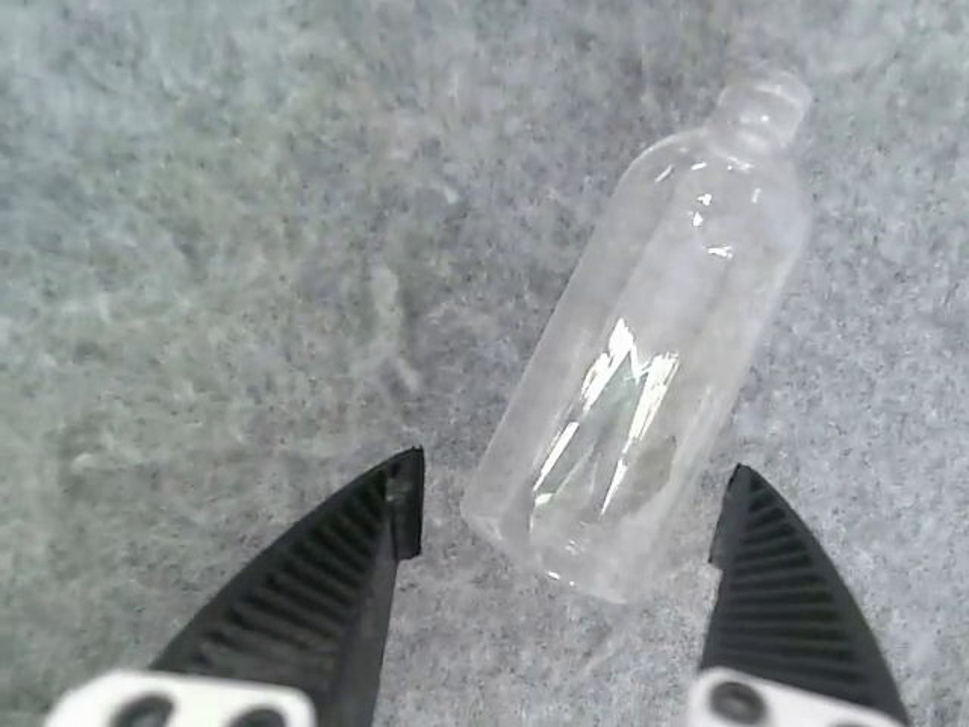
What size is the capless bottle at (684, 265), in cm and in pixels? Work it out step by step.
True span ≈ 14.0 cm
Opposite edges: (541, 572), (776, 70)
Span in pixels = √((776 − 541)² + (572 − 70)²) = 554 px
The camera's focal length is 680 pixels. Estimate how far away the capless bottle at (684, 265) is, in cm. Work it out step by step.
Distance from the camera = focal length × true span / span in pixels = 680 × 14.0 / 554 = 17.2 cm
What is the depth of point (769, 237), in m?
0.180
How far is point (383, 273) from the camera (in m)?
0.149
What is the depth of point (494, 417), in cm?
16.2
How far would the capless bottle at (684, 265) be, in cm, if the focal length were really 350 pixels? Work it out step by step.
Distance from the camera = focal length × true span / span in pixels = 350 × 14.0 / 554 = 8.8 cm
